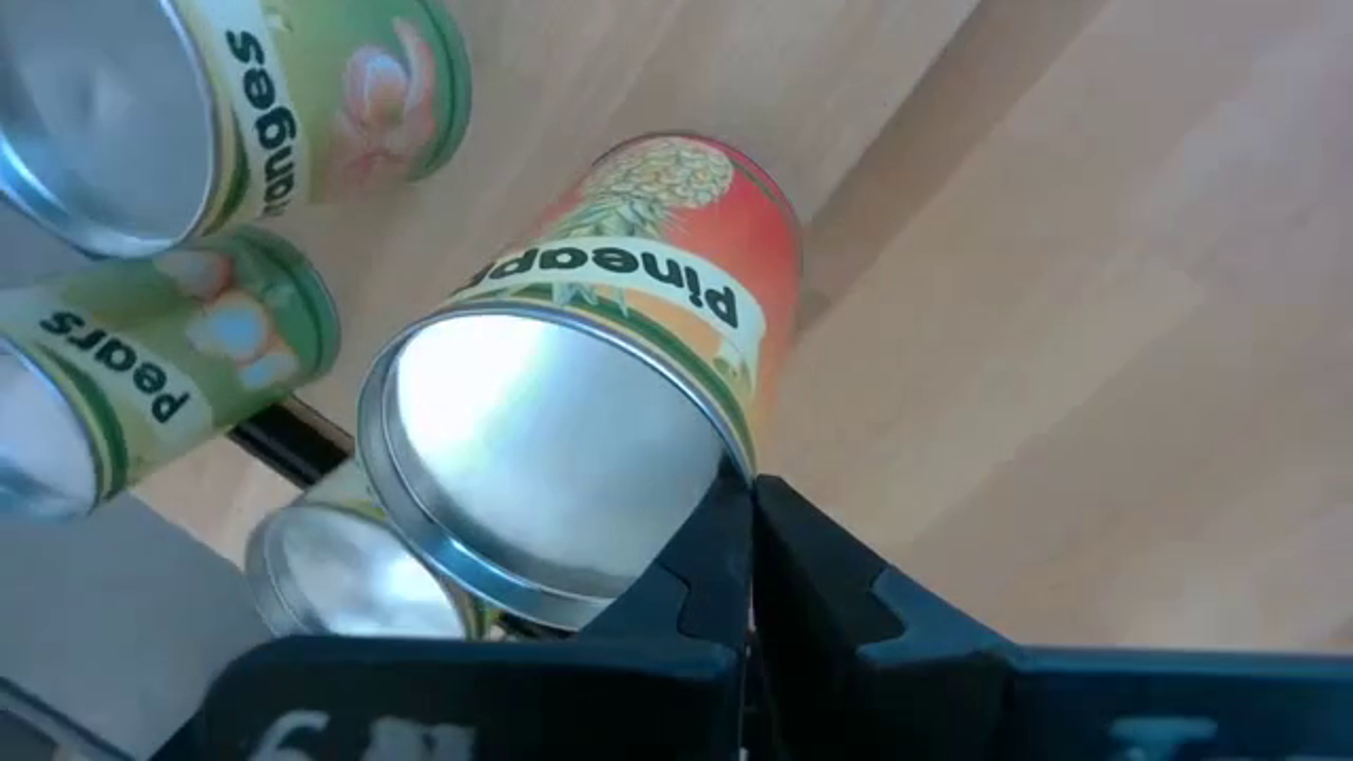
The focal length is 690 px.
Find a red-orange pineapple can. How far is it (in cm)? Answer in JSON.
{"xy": [565, 400], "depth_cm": 11.8}
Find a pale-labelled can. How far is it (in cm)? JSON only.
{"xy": [204, 115], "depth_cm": 13.6}
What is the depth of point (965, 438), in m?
0.278
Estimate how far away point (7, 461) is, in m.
0.191
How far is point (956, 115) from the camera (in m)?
0.227
